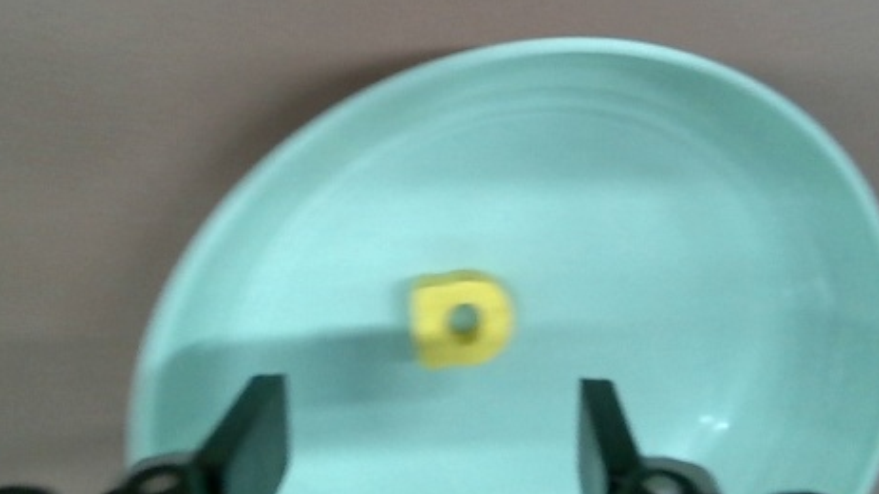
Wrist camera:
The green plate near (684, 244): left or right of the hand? right
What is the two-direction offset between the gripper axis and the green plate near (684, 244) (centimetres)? 7 to the right, 3 up
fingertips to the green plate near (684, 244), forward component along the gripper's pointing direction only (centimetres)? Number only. 4
